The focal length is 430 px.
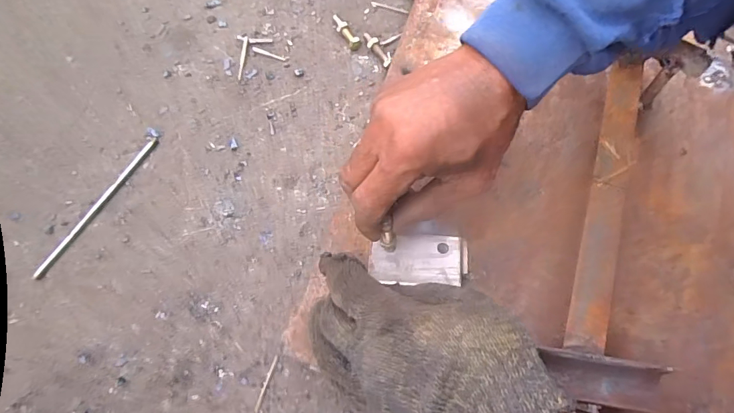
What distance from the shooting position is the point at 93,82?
0.405 metres

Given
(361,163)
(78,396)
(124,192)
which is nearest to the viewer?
(361,163)

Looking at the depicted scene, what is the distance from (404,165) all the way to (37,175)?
33.3 centimetres

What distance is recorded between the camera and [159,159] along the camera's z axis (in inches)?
14.93

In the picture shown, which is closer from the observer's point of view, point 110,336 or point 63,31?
point 110,336

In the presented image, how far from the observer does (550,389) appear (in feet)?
0.675

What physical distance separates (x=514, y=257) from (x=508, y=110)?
13.0cm

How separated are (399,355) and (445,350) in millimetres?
24

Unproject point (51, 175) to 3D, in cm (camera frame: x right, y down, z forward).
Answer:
(-27.0, -2.7, 37.2)

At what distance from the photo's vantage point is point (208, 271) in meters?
0.347

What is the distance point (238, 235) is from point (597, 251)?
26.9 cm

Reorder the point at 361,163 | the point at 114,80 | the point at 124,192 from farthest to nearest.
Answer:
the point at 114,80, the point at 124,192, the point at 361,163

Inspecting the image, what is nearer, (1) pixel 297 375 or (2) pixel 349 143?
(1) pixel 297 375

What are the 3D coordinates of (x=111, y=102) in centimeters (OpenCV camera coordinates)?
(-23.4, -9.5, 39.7)

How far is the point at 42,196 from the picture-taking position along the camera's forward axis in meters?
0.365

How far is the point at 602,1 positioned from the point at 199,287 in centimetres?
32.5

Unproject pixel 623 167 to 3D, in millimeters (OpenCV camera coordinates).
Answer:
(185, -28, 314)

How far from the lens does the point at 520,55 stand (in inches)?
9.21

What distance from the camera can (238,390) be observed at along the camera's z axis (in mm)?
319

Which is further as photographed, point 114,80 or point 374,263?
point 114,80

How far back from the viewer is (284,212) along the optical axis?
0.367 m

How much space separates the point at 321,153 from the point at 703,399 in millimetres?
339

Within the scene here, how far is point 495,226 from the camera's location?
338 millimetres
